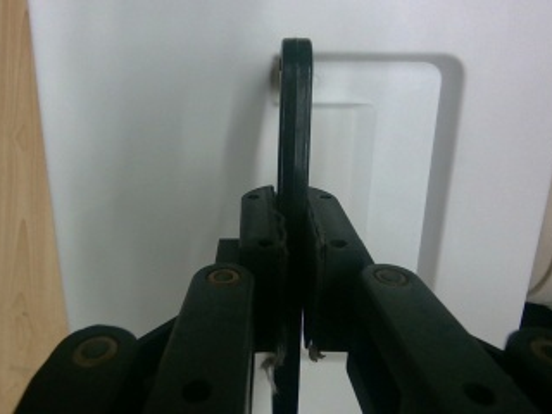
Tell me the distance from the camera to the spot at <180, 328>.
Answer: about 6.0 centimeters
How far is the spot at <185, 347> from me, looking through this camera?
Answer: about 5.6 centimeters
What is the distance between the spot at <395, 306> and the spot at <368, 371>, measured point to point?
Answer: about 1.5 centimeters
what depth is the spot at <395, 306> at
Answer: about 6.7 centimeters
